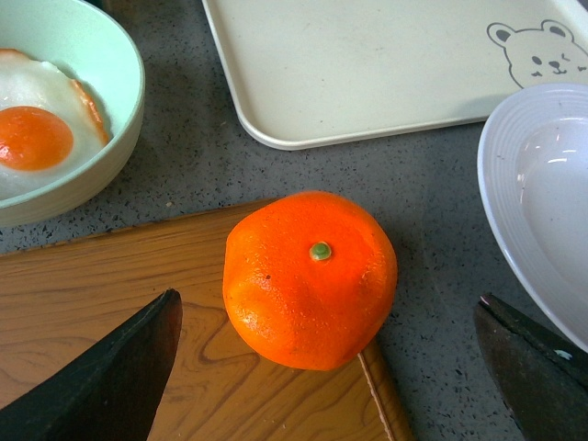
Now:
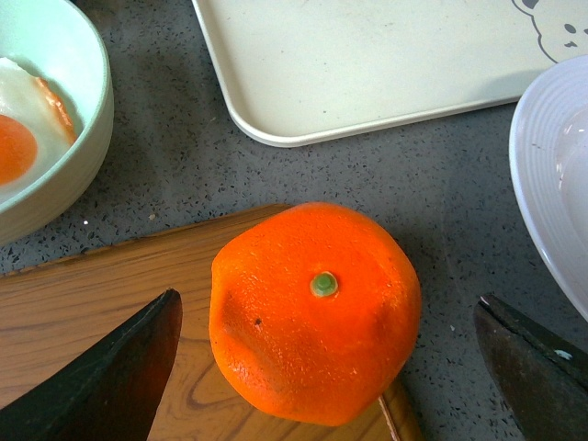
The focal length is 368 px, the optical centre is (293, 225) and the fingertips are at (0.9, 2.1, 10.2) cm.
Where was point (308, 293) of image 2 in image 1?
[308, 257]
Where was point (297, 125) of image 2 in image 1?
[297, 131]
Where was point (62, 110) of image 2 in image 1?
[94, 109]
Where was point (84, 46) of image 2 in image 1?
[121, 56]
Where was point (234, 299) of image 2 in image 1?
[249, 260]
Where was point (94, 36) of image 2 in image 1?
[131, 48]
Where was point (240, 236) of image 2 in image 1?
[252, 214]
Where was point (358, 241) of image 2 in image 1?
[348, 220]
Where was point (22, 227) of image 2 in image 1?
[56, 208]
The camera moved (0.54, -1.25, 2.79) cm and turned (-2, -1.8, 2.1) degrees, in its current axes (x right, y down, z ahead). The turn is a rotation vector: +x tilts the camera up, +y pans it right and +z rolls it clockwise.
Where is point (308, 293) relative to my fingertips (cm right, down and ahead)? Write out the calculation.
Same point in image 1: (308, 257)
Lens distortion: small
Without the rotation = (308, 257) rotated by (2, 1.8, -2.1) degrees = (320, 243)
Shift in y = 243 - 293 = -50 px
Pixels from centre = 243 - 225 = 18 px
Depth = (focal length * move down - pixels from centre * move ahead) / shift = (368 * (-1.25) - 18 * 2.79) / (-50) = (-460 - 50.22) / (-50) = -510.22 / (-50) = 10.2 cm
Right of the camera = (x - centre x) * depth / focal length = (308 - 293) * 10.2 / 368 = 0.4 cm
Down from the camera = (y - centre y) * depth / focal length = (293 - 225) * 10.2 / 368 = 1.9 cm
Offset = (right, down, depth) - fingertips = (0.4, 1.9, 10.2) - (0.9, 2.1, 10.2) = (-0.5, -0.2, 0.0) cm
Between the fingers? yes
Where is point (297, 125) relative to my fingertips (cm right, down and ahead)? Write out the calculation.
Same point in image 1: (297, 131)
Lens distortion: small
Without the rotation = (297, 131) rotated by (2, 1.8, -2.1) degrees = (305, 117)
Shift in x = 305 - 297 = 8 px, too small to triangulate
Estimated depth ~ 21.4 cm
Right of the camera = (x - centre x) * depth / focal length = (297 - 293) * 21.4 / 368 = 0.2 cm
Down from the camera = (y - centre y) * depth / focal length = (125 - 225) * 21.4 / 368 = -5.8 cm
Offset = (right, down, depth) - fingertips = (0.2, -5.8, 21.4) - (0.9, 2.1, 10.2) = (-0.7, -7.9, 11.2) cm
Between the fingers? no
